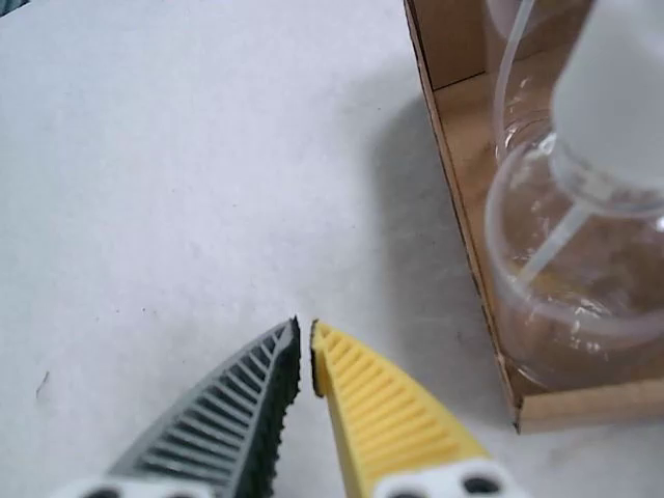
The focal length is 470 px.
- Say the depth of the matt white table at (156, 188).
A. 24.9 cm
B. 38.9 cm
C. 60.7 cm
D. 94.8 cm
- A.
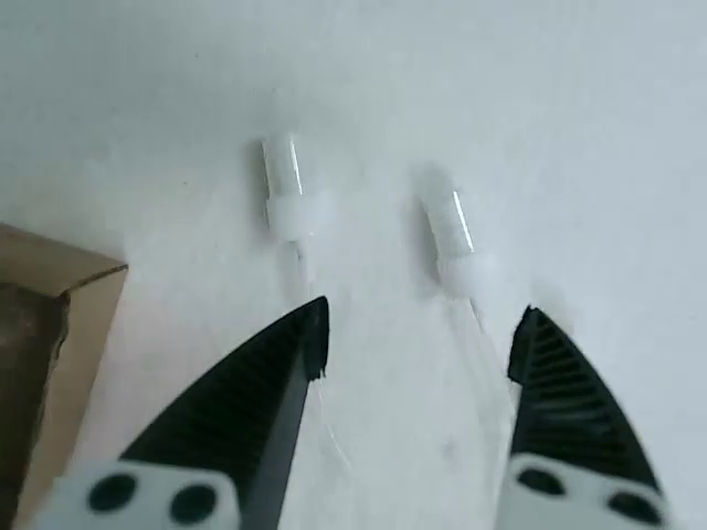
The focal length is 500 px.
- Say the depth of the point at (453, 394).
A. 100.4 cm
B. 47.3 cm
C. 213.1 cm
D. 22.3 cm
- D.
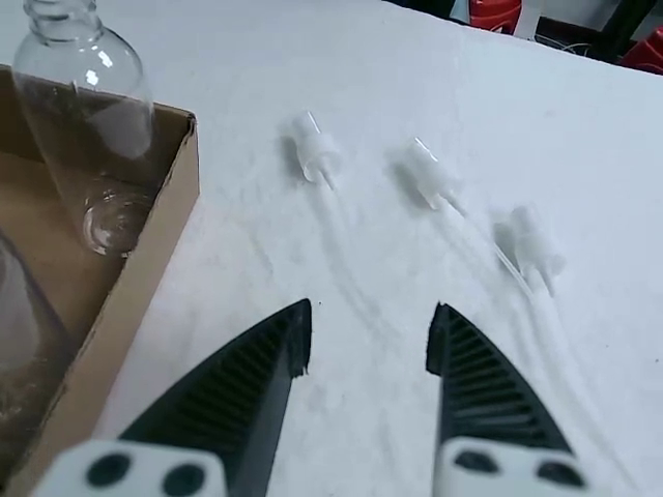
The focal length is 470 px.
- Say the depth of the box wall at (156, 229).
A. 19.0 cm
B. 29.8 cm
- A.
